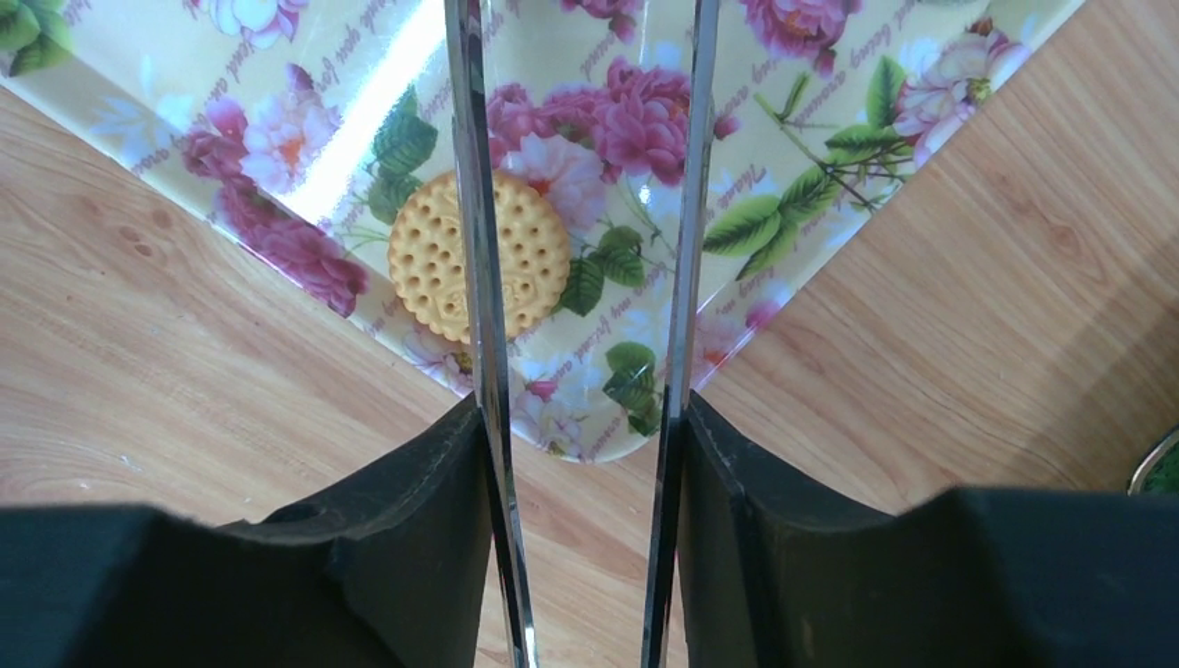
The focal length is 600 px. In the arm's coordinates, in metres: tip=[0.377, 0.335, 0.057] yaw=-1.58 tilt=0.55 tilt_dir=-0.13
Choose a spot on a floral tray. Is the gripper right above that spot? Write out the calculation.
Floral tray: pixel (267, 103)
Where the gripper would land: (556, 352)
Offset right in the image ≈ -0.073 m
Offset up in the image ≈ 0.072 m
Image right, in the arm's axes = (cos(yaw), sin(yaw)) = (cos(-1.58), sin(-1.58)) = (-0.009, -1.000)
Image up, in the arm's axes = (-sin(yaw), cos(yaw)) = (1.000, -0.009)
Move = offset right × image right + offset up × image up = -0.073 × (-0.009, -1.000) + 0.072 × (1.000, -0.009) = (0.073, 0.072) m
Target = tip + move = (0.377, 0.335) + (0.073, 0.072) = (0.450, 0.407) m
Length of the move = √(0.073² + 0.072²) = 0.103 m
Lined up (within 0.02 m)? 0.103 ≥ 0.02, so no
